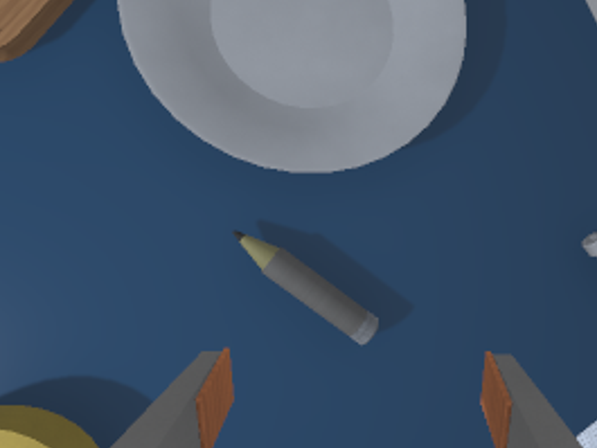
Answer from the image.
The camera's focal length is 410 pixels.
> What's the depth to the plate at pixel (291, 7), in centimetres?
24.9cm.
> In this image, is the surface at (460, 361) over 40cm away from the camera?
No.
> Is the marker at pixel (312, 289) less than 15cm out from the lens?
No.
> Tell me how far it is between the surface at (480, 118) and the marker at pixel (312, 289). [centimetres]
15.9cm.
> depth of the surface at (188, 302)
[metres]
0.250m.
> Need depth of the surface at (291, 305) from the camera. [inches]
9.9in.
